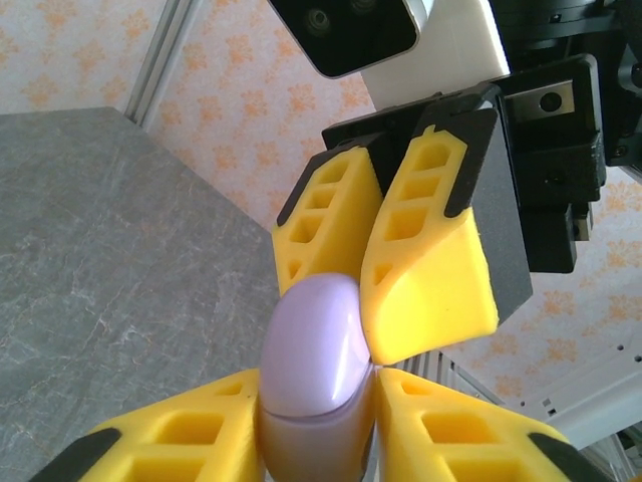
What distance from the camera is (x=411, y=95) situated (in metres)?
0.149

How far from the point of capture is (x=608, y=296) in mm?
645

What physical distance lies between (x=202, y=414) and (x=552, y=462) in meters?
0.054

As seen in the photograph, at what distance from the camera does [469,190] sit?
90 millimetres

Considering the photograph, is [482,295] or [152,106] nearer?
[482,295]

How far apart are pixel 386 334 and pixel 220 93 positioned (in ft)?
2.435

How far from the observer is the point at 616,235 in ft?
2.004

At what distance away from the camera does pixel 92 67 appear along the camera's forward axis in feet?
2.119

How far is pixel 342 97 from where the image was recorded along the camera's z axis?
26.39 inches

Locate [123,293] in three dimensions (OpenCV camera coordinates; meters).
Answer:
(-0.227, 0.061, 0.462)

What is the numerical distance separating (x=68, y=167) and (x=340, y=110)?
16.96 inches

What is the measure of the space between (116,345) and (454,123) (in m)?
0.415

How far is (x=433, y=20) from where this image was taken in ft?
0.427

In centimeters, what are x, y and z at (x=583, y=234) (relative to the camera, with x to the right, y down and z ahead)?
(9.3, -0.3, 13.6)

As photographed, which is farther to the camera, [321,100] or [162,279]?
[321,100]

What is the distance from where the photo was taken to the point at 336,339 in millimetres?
77

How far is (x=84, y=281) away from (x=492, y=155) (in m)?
0.467

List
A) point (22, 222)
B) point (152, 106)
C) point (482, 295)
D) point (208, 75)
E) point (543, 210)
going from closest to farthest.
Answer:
point (482, 295)
point (543, 210)
point (22, 222)
point (208, 75)
point (152, 106)

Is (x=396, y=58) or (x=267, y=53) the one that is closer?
(x=396, y=58)

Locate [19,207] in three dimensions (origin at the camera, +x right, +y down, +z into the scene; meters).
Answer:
(-0.353, -0.041, 0.465)

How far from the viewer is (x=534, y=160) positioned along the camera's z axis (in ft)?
0.413

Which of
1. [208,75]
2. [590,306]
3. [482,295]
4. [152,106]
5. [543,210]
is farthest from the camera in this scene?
[152,106]

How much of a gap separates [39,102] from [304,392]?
2.384 feet
